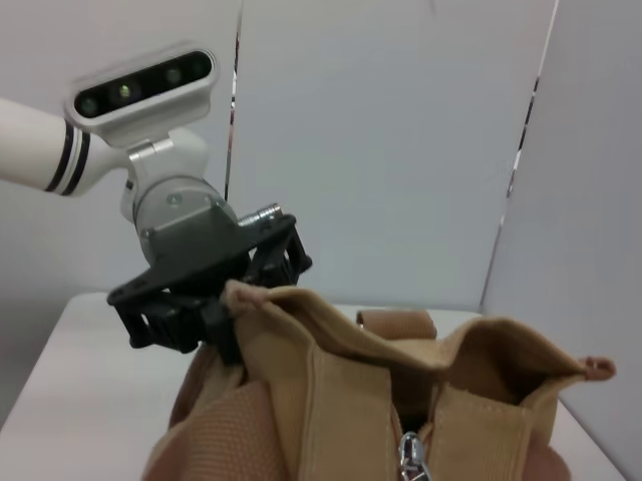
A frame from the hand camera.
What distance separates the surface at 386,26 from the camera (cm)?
~76.8 cm
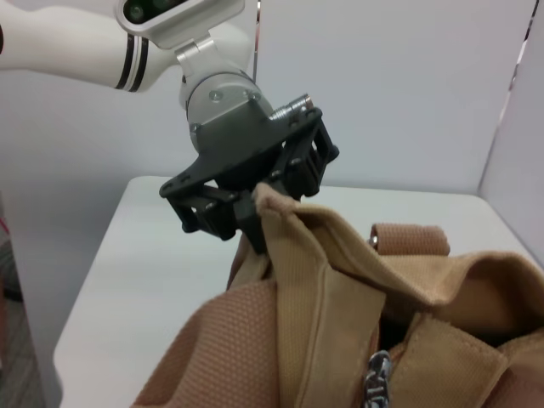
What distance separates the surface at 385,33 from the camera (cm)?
~76.2 cm
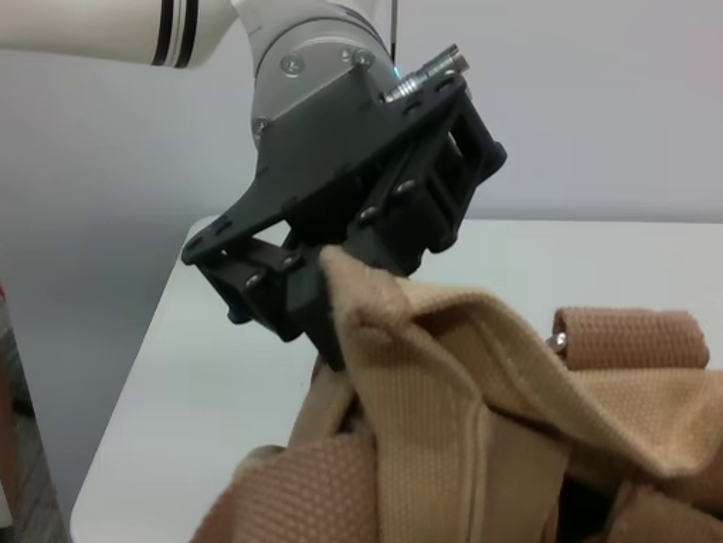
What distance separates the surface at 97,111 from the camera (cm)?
~78.6 cm
